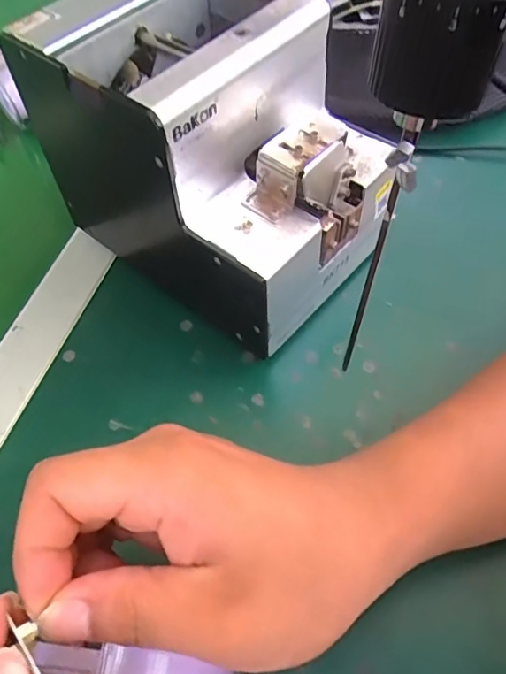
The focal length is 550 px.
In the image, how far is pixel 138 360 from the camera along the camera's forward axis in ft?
1.10

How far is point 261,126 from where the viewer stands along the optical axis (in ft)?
0.94

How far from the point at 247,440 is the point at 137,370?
81mm

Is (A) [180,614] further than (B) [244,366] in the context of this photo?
No

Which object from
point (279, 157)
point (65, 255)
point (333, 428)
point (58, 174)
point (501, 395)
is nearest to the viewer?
point (501, 395)

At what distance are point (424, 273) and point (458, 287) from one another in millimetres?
24

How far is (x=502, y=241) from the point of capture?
1.227ft

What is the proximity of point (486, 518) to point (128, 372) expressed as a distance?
20.5cm

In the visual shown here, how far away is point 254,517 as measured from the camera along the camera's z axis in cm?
17.7

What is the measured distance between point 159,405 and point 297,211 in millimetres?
134

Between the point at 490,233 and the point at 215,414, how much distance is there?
0.23 meters

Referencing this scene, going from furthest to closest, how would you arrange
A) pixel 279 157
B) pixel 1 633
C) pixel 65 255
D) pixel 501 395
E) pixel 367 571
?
1. pixel 65 255
2. pixel 279 157
3. pixel 501 395
4. pixel 367 571
5. pixel 1 633

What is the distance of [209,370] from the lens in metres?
0.33

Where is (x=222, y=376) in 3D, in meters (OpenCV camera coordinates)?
(-0.018, 0.023, 0.325)

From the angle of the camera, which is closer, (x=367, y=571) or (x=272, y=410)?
(x=367, y=571)

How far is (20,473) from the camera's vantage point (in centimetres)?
29.8

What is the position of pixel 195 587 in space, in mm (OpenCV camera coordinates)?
(-19, 81, 178)

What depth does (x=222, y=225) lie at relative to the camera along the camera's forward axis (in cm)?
28.0

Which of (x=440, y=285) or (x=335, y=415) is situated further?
(x=440, y=285)

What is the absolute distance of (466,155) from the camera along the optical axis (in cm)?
42.0

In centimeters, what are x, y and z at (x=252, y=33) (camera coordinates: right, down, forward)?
(0.0, -14.5, 25.9)

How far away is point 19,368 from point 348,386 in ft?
0.65

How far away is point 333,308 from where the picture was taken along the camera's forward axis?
342 millimetres
